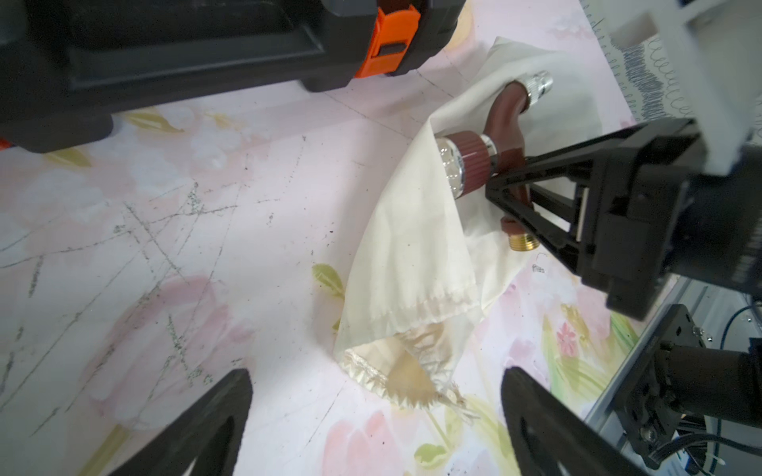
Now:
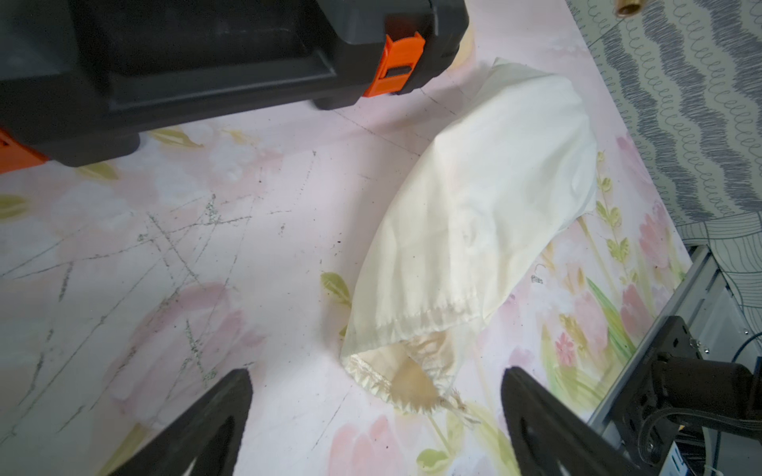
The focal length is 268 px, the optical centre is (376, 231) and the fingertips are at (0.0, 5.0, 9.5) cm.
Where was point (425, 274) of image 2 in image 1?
[420, 263]
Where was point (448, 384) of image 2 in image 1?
[446, 379]
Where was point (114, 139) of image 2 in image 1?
[81, 122]
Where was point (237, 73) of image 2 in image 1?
[215, 49]
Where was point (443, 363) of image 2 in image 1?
[441, 357]
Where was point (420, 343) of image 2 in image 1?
[417, 336]
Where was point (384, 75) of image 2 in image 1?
[377, 53]
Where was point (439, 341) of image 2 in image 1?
[436, 334]
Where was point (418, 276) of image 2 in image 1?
[413, 265]
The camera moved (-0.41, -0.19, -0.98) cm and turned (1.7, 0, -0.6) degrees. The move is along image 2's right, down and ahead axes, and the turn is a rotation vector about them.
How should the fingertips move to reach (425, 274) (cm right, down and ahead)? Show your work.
Same point in image 1: (420, 263)
Lens distortion: small
With the camera's turn undone = (420, 263) rotated by (-1.7, 0, 0.6) degrees = (420, 272)
Shift in x = 420 - 425 = -5 px, too small to triangulate
Estimated depth ~ 15.8 cm
Right of the camera = (x - centre x) * depth / focal length = (425 - 376) * 15.8 / 268 = 2.9 cm
Down from the camera = (y - centre y) * depth / focal length = (274 - 231) * 15.8 / 268 = 2.5 cm
From the fingertips = (right, down, depth) - fingertips = (2.9, 2.5, 15.8) - (0.0, 5.0, 9.5) = (2.9, -2.5, 6.3) cm
Between the fingers? no
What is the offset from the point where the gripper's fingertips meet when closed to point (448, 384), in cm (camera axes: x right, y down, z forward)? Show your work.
Same point in image 1: (446, 379)
Lens distortion: small
With the camera's turn undone = (446, 379) rotated by (-1.7, 0, 0.6) degrees = (446, 390)
Shift in y = 390 - 384 = 6 px, too small to triangulate
Estimated depth ~ 16.0 cm
Right of the camera ~ 4.3 cm
Down from the camera ~ 8.6 cm
From the fingertips = (right, down, depth) - fingertips = (4.3, 8.6, 16.0) - (0.0, 5.0, 9.5) = (4.3, 3.6, 6.5) cm
Between the fingers? no
